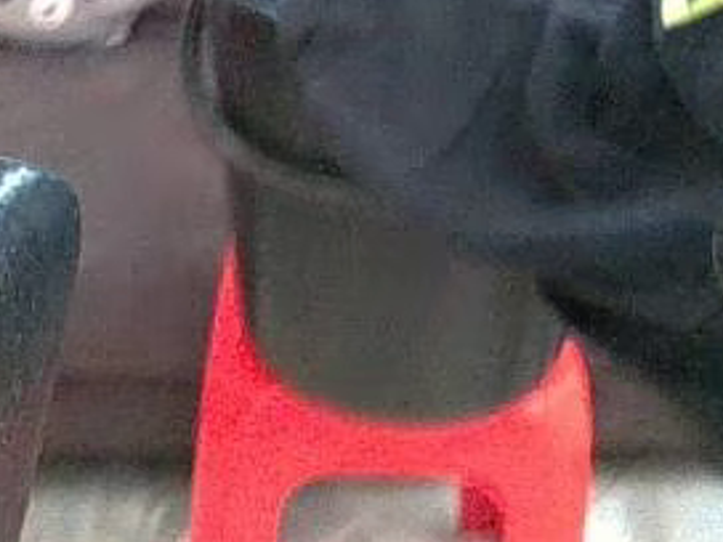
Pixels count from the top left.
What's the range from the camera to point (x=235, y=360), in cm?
75.2
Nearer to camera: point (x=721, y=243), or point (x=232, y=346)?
point (x=721, y=243)
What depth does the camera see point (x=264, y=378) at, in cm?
73.8
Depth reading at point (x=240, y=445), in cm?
74.7
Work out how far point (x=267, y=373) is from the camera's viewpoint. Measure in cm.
73.8
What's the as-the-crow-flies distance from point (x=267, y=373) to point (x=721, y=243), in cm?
64.6
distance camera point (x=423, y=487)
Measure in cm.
120.7
